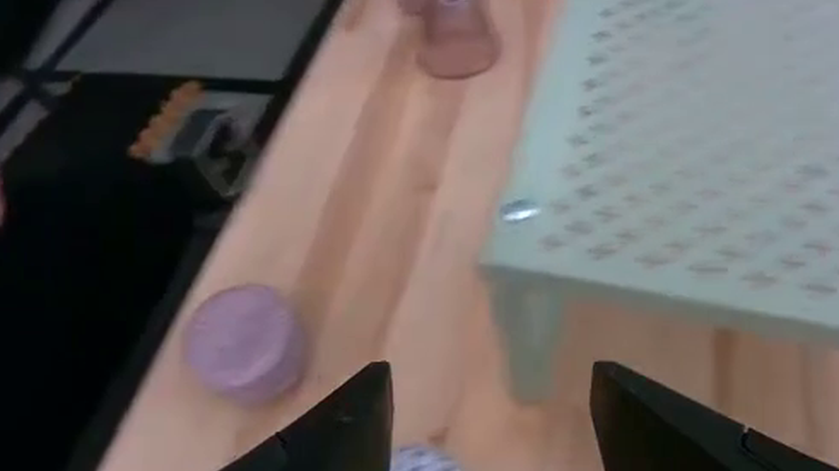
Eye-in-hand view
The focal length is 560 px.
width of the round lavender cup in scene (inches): 2.5
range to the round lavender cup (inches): 11.4
